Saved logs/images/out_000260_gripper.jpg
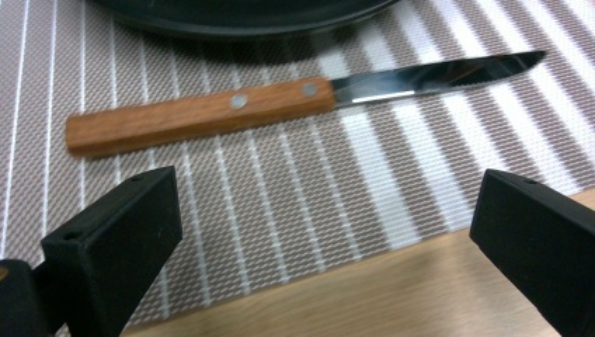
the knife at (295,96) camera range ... 115mm
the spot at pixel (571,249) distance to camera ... 60mm
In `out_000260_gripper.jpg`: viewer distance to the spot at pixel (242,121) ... 114mm
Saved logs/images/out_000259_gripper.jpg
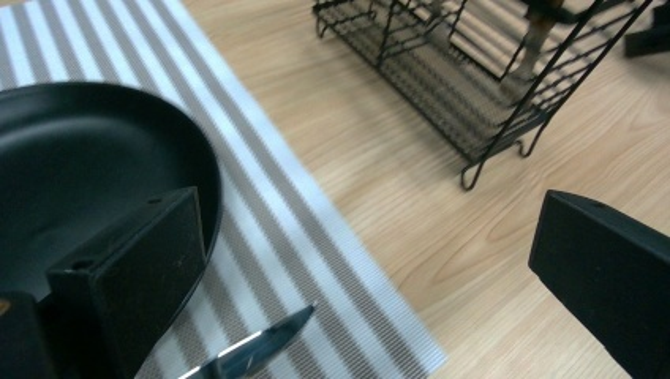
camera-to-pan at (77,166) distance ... 227mm
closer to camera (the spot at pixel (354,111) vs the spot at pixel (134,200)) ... The spot at pixel (134,200)
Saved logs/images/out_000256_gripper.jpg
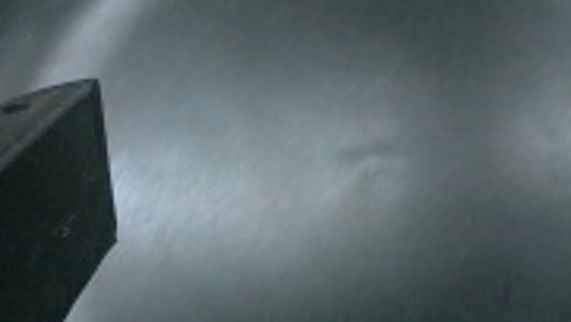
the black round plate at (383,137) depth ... 169mm
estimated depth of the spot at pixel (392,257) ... 159mm
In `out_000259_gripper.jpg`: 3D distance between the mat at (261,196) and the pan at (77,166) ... 124mm
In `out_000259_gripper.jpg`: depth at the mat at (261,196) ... 231mm
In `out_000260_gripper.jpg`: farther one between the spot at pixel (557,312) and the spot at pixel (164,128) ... The spot at pixel (164,128)
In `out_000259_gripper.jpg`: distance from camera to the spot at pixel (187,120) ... 229mm
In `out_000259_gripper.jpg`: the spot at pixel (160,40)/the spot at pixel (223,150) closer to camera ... The spot at pixel (223,150)
